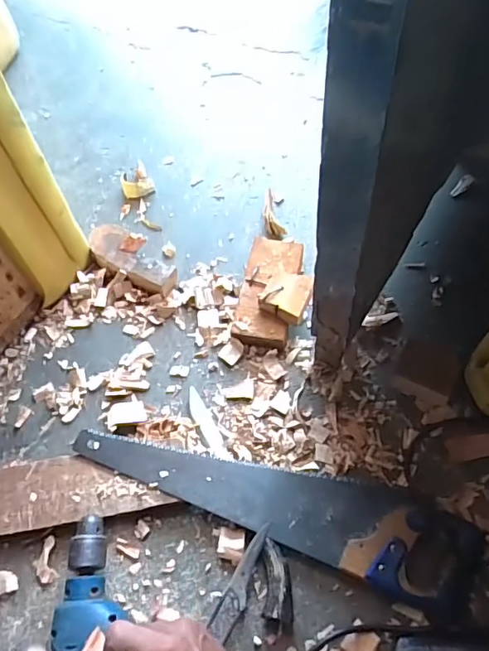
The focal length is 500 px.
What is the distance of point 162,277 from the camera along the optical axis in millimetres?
754

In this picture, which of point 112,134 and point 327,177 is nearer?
point 327,177

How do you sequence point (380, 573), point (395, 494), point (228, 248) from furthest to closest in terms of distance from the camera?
1. point (228, 248)
2. point (395, 494)
3. point (380, 573)

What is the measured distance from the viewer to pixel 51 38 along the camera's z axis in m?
1.197

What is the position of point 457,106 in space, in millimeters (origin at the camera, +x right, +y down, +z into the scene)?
(256, -263, 597)

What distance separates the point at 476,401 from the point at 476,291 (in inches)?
6.26

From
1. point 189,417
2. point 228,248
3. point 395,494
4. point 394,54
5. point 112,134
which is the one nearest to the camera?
point 394,54

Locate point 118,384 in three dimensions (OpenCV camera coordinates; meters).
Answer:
(-0.176, 0.083, 0.693)

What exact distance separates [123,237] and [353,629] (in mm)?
622

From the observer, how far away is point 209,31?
1139 millimetres

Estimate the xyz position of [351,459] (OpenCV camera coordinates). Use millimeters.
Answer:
(133, 168, 624)

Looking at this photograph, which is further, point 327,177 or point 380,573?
point 380,573

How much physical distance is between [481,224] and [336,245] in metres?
0.379

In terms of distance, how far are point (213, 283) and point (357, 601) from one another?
46.5 cm

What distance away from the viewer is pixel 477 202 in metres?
0.788

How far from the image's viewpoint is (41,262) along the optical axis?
72.3 cm

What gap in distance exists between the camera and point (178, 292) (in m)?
0.768

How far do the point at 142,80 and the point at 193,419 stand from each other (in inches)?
30.35

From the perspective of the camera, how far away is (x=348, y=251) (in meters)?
0.493

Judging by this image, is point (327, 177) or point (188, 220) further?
point (188, 220)

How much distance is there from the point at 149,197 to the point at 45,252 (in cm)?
23.5

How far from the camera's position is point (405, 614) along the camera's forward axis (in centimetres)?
53.8

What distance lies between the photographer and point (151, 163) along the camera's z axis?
93.1 centimetres
